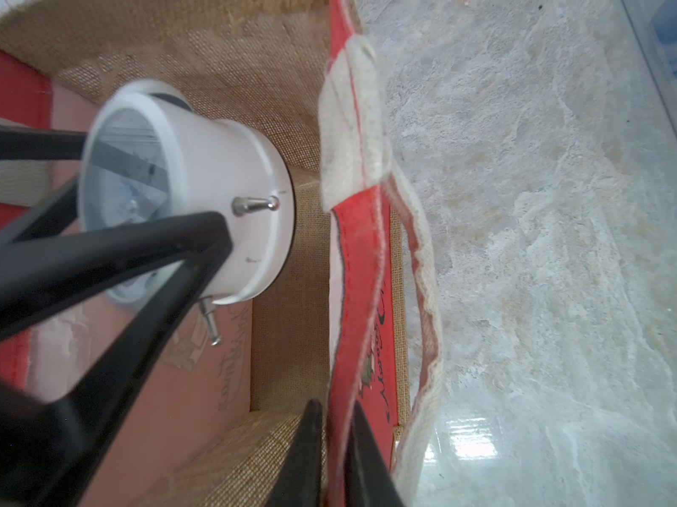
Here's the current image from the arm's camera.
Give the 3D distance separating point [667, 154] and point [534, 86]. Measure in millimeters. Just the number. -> 140
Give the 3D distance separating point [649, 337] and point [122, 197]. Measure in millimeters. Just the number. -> 413
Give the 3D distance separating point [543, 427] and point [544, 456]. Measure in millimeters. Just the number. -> 24
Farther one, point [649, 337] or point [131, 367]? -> point [649, 337]
